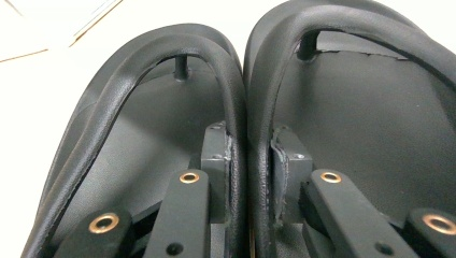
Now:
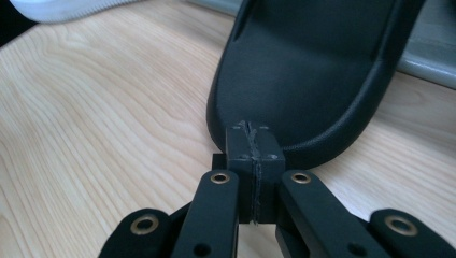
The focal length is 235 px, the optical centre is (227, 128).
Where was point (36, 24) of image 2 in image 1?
out of view
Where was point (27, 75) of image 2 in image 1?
out of view
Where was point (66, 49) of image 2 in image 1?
out of view
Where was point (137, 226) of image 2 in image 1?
on the gripper
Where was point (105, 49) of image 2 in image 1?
out of view
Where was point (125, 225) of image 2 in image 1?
on the gripper
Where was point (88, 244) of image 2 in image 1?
out of view
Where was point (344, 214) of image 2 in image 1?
on the gripper
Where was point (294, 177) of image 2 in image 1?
on the gripper
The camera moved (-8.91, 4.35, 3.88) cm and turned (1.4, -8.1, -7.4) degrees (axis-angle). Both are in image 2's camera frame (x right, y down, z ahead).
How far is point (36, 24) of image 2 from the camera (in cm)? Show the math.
In image 1: out of view, so can't triangulate
Estimated depth: about 32.1 cm
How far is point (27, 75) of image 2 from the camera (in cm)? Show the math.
In image 1: out of view, so can't triangulate
Estimated depth: about 25.0 cm
